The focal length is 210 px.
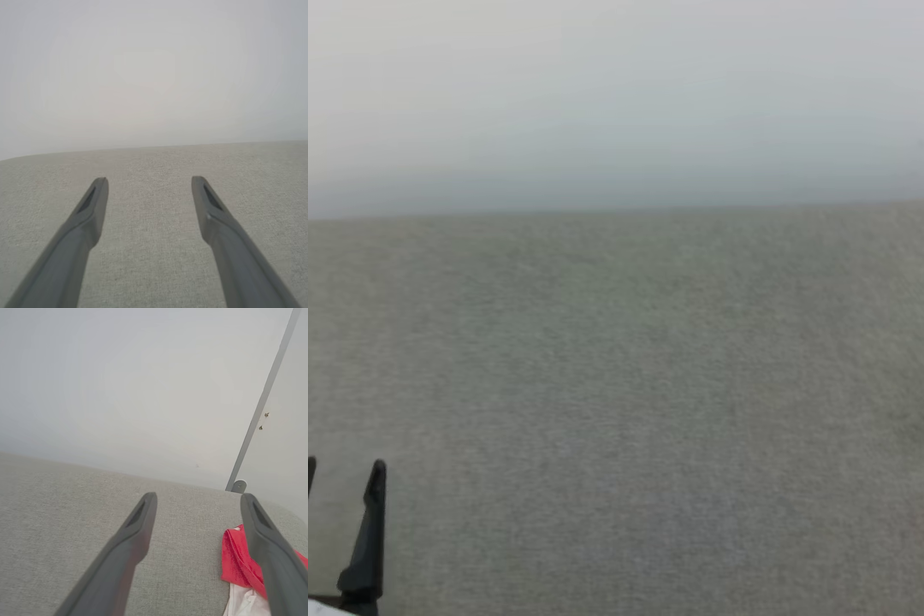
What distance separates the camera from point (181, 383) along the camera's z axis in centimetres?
46.8

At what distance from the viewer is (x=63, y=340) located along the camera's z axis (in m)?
0.46

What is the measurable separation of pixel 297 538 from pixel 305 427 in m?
0.36

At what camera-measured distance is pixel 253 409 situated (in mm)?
470

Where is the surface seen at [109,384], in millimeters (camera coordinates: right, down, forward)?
(-97, -172, 495)

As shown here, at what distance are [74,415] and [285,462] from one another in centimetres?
60.4

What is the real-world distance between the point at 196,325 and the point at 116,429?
0.29 metres

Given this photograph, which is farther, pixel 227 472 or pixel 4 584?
pixel 227 472

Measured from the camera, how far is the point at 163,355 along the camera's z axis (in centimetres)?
44.4

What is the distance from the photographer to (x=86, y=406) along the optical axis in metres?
0.53

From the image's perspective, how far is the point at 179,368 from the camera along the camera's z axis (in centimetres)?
45.2

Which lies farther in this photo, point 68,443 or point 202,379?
point 68,443

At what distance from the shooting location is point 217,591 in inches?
9.34

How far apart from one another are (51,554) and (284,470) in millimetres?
640

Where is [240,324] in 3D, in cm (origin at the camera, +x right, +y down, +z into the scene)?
(16.8, -27.2, 38.9)

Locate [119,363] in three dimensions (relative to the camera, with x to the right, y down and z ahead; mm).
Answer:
(-70, -209, 467)

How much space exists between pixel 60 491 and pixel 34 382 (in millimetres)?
301

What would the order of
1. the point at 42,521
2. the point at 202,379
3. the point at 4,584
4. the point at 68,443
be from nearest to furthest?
the point at 4,584 < the point at 42,521 < the point at 202,379 < the point at 68,443

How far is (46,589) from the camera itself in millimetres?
227

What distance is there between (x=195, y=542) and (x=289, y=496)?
0.55m

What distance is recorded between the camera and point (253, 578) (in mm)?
220

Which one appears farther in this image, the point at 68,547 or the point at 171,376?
the point at 171,376

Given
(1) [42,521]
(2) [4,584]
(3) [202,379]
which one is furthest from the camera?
(3) [202,379]
